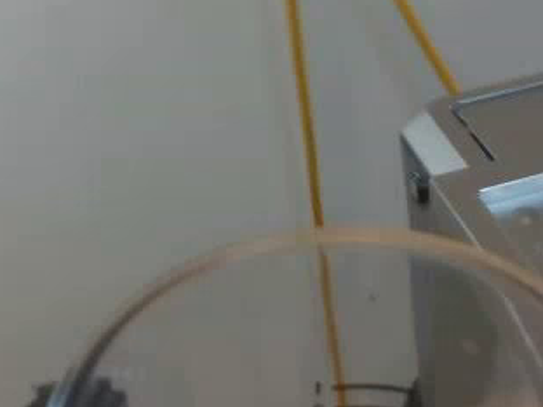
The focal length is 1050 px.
Relative to the camera, is the point at [429, 293] nearer than the pale wall located at [0, 82]?
Yes.
Next, the distance between the pale wall located at [0, 82] and the point at [242, 4]. Measure in millimetres. Leave out the unit.
247
Estimate how far from the lens the point at [187, 240] is. Measure in millimetres. Leave out the unit.
1158
